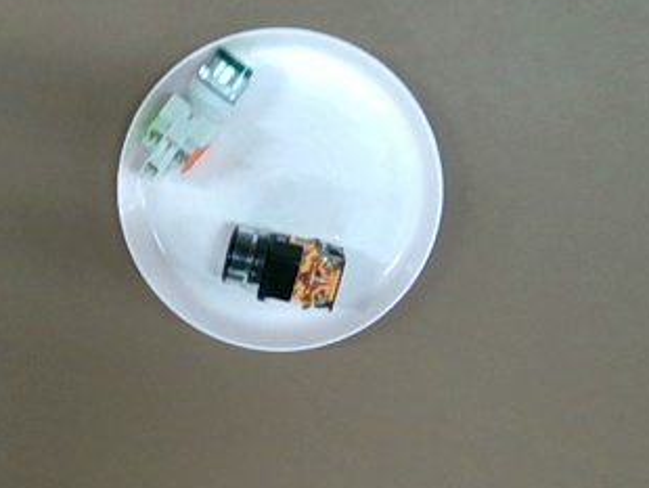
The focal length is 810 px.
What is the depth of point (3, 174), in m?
0.493
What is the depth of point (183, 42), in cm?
46.2
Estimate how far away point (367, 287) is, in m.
0.479
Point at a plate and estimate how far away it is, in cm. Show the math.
Pixel: (325, 153)
Opposite edges: (118, 189), (442, 189)
Apparent size = 442 - 118 = 324 px
Physical size ≈ 18.5 cm
Depth = focal length · physical size / apparent size = 810 · 18.5 / 324 = 46.2 cm
